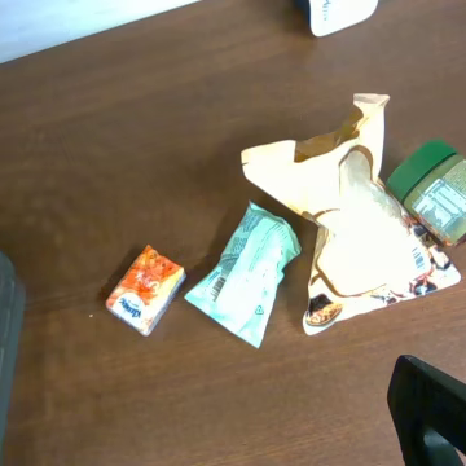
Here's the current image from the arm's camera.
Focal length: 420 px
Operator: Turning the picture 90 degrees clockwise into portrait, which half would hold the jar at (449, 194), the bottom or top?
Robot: Bottom.
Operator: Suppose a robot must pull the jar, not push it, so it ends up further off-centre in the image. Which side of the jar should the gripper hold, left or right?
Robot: Right.
